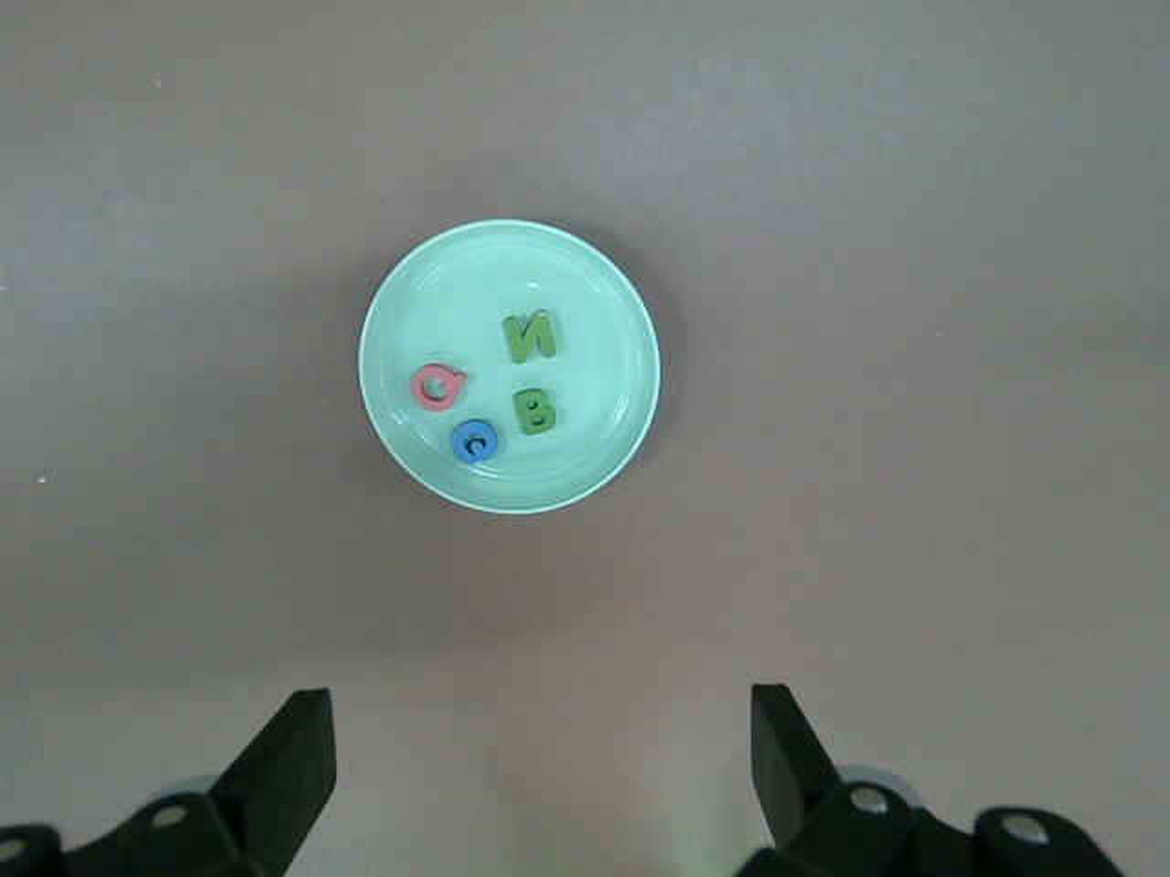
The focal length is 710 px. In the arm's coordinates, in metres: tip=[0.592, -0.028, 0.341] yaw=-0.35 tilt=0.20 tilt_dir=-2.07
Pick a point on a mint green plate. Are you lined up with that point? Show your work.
Mint green plate: pixel (587, 373)
Going straight down, the gripper lands at: (582, 376)
Gap right in the image: about 0.003 m
Gap up in the image: about 0.002 m
Image right, in the arm's axes = (cos(yaw), sin(yaw)) = (cos(-0.35), sin(-0.35)) = (0.939, -0.343)
Image up, in the arm's axes = (-sin(yaw), cos(yaw)) = (0.343, 0.939)
Move = gap right * image right + gap up * image up = 0.003 * (0.939, -0.343) + 0.002 * (0.343, 0.939) = (0.004, 0.001) m
Goal = tip + move = (0.592, -0.028) + (0.004, 0.001) = (0.596, -0.027) m
Length of the move = sqrt(0.004^2 + 0.001^2) = 0.004 m
Lined up (within 0.02 m)? 0.004 < 0.02, so yes
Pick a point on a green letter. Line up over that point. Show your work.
Green letter: pixel (538, 333)
Going straight down, the gripper lands at: (582, 376)
Gap right in the image: about -0.029 m
Gap up in the image: about 0.031 m
Image right, in the arm's axes = (cos(yaw), sin(yaw)) = (cos(-0.35), sin(-0.35)) = (0.939, -0.343)
Image up, in the arm's axes = (-sin(yaw), cos(yaw)) = (0.343, 0.939)
Move = gap right * image right + gap up * image up = -0.029 * (0.939, -0.343) + 0.031 * (0.343, 0.939) = (-0.017, 0.039) m
Goal = tip + move = (0.592, -0.028) + (-0.017, 0.039) = (0.575, 0.011) m
Length of the move = sqrt((-0.017)^2 + 0.039^2) = 0.043 m
Lined up before the move (within 0.02 m)? 0.043 >= 0.02, so no
